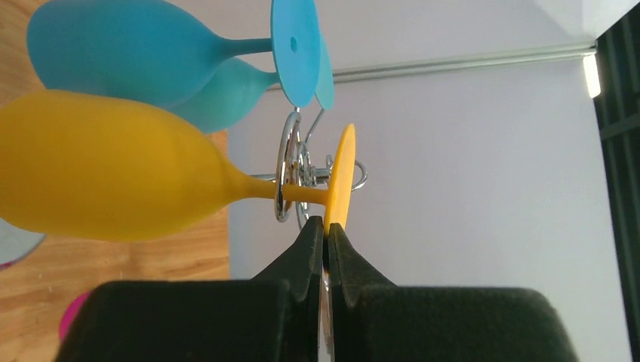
Is the spot at pixel <164, 138> at less than 9.1 centimeters from the camera? (yes/no)
No
From the camera, how far is the spot at pixel <23, 277> (cm)? Round it.
34 centimeters
camera to the spot at pixel <552, 150> distance pls
Give it in cm. Round it.
79 centimeters
Estimate depth: the spot at pixel <84, 42>. Give it in cm. Round it.
19 centimeters
how far away is the spot at pixel <386, 186> from the camera in this shot
Give it in cm. Round it.
85 centimeters
Identify whichever of the spot at pixel <8, 176> and the spot at pixel <485, 106> lies farther from the camera.
The spot at pixel <485, 106>
